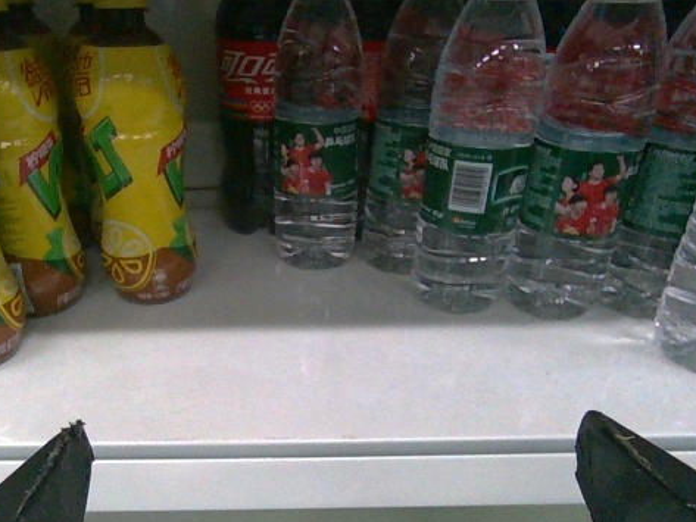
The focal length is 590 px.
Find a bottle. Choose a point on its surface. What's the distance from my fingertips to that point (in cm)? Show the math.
Where the fingertips would meet: at (328, 454), depth ≈ 10.0 cm
Bottle: at (605, 72), depth ≈ 32.3 cm
Forward = object depth − fingertip depth = 32.3 − 10.0 = 22.3 cm
Right of the fingertips ≈ 17.3 cm
Down from the fingertips ≈ -16.0 cm
Distance = √(forward² + right² + down²) = √(22.3² + 17.3² + (-16.0)²) = 32.4 cm
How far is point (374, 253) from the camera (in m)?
0.467
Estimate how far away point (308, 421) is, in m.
0.315
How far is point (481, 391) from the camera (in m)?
0.336
